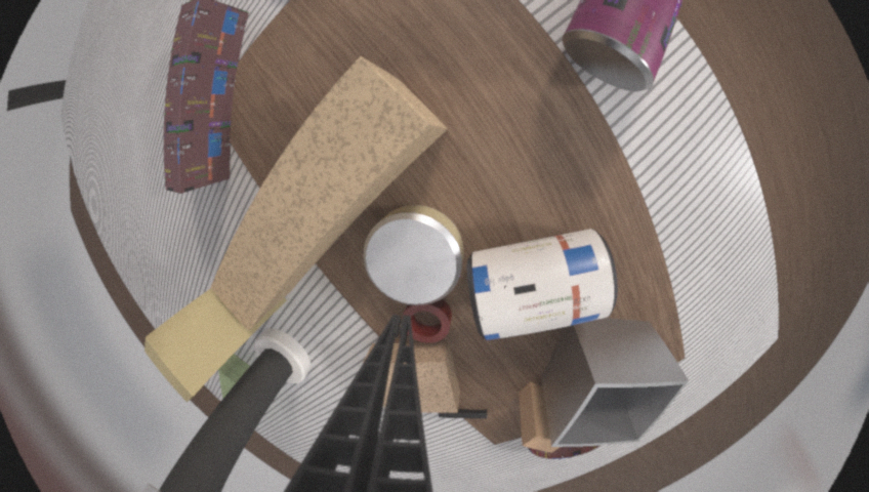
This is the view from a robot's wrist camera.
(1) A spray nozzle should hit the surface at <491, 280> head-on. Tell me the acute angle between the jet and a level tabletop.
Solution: About 44°.
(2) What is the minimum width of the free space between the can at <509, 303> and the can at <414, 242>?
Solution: About 0.5 cm.
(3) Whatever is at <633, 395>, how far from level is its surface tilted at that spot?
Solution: About 90°.
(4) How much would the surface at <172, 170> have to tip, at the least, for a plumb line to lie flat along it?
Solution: About 90°.
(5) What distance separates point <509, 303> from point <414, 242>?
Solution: About 8.8 cm.
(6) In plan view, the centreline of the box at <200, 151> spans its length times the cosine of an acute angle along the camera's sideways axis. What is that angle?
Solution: About 80°.
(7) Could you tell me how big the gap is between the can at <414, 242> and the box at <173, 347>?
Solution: About 14.7 cm.
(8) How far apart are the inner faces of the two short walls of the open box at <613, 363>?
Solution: About 10.0 cm.
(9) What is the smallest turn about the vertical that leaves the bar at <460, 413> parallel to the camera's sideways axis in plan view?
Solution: About 7°.
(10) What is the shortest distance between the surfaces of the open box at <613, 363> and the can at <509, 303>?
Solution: About 2.5 cm.
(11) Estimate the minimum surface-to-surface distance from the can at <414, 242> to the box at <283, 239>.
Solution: About 1.8 cm.
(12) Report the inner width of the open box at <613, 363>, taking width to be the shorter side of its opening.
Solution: About 8.8 cm.
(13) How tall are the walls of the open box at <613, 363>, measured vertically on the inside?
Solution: About 9.4 cm.
